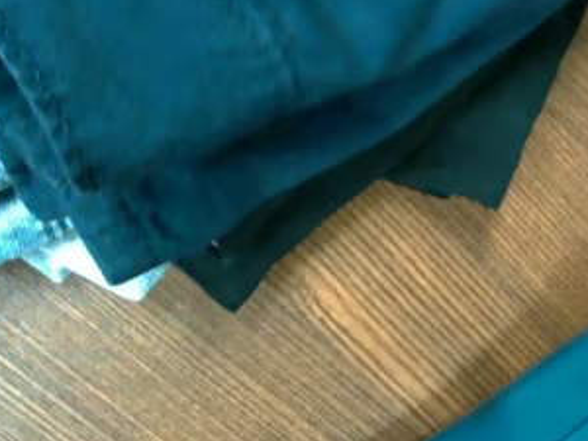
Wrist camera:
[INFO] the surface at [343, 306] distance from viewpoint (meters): 0.195
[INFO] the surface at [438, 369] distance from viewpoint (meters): 0.197
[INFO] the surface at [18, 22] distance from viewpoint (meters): 0.094
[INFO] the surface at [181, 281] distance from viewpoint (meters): 0.191
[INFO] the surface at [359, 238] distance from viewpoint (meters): 0.196
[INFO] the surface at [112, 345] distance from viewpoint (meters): 0.188
